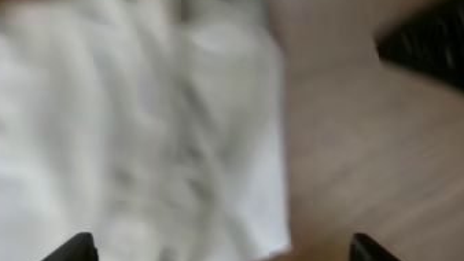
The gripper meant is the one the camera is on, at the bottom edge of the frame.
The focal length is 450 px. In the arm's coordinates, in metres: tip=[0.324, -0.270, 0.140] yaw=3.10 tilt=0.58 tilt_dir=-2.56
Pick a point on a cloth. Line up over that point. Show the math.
Cloth: at (65, 116)
Spot straight below the gripper: (85, 127)
Offset right in the image: about -0.009 m
Offset up in the image: about 0.007 m
Image right, in the arm's axes = (cos(yaw), sin(yaw)) = (cos(3.10), sin(3.10)) = (-0.999, 0.042)
Image up, in the arm's axes = (-sin(yaw), cos(yaw)) = (-0.042, -0.999)
Move = offset right * image right + offset up * image up = -0.009 * (-0.999, 0.042) + 0.007 * (-0.042, -0.999) = (0.009, -0.007) m
New position = tip + move = (0.324, -0.270) + (0.009, -0.007) = (0.333, -0.277) m
Distance to move = sqrt(0.009^2 + (-0.007)^2) = 0.011 m
Lined up already (within 0.02 m)? 0.011 < 0.02, so yes
